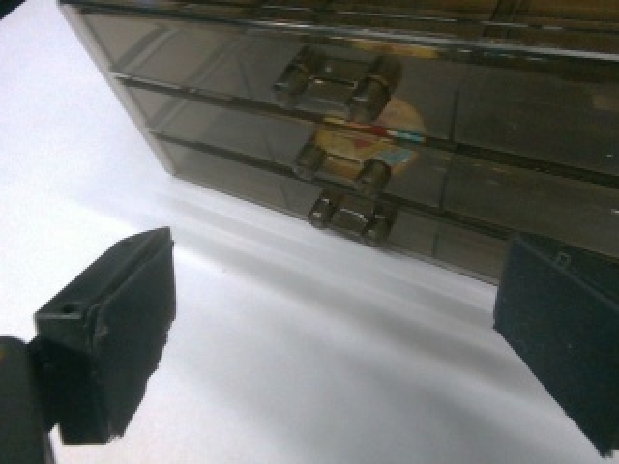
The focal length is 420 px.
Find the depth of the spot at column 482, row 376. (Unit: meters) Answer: 0.155 m.
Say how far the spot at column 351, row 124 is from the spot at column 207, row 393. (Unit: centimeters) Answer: 11.8 cm.
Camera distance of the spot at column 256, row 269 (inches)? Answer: 7.7 in.
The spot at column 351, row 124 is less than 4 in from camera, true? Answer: Nope.
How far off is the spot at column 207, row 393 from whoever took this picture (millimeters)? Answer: 168 mm.
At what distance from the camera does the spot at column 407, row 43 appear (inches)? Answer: 4.2 in.
